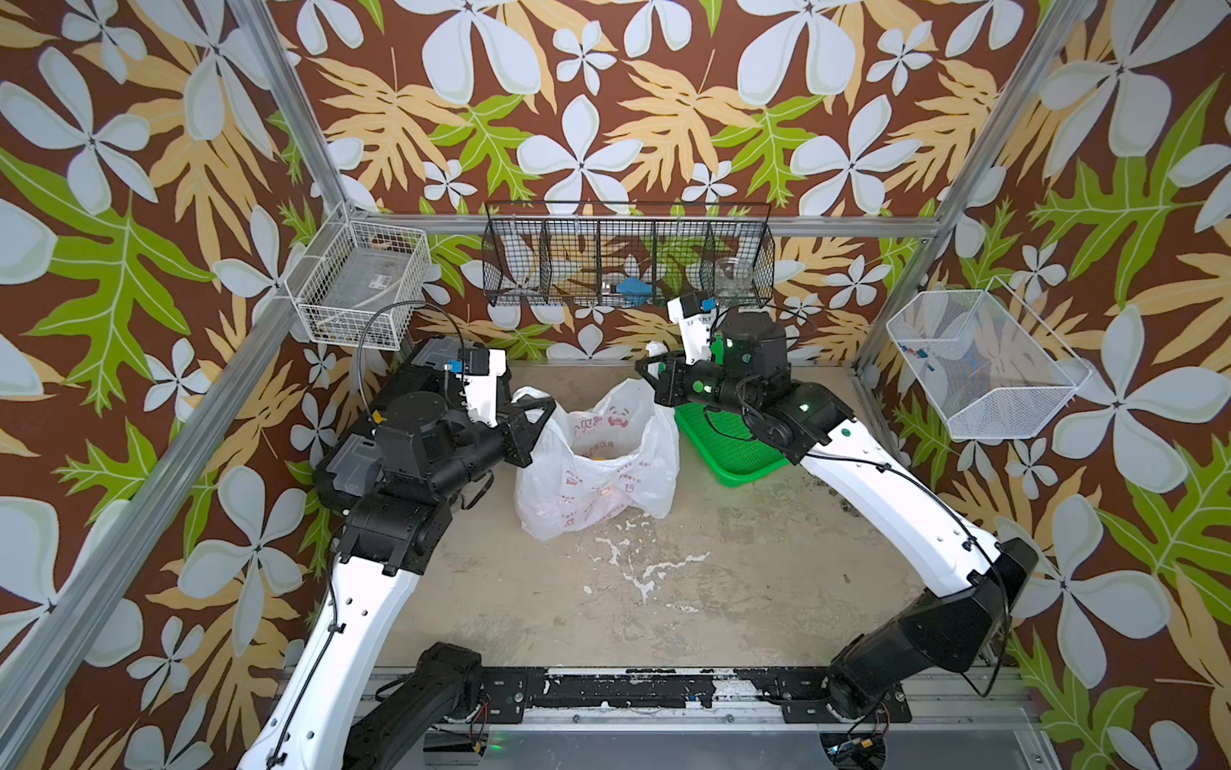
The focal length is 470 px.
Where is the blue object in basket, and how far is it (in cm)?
(635, 292), 95.9 cm
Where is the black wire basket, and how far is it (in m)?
(579, 255), 0.998 m
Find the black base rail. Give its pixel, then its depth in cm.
(803, 697), 75.3 cm
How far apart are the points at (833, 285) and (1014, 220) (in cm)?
34.2
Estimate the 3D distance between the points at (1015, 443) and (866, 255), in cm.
47.9
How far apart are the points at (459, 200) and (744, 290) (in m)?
0.607
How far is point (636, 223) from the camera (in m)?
0.934
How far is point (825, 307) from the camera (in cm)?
114.1
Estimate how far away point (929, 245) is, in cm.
97.3
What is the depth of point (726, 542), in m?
0.928
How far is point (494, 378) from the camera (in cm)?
54.8
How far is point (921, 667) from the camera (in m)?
0.529
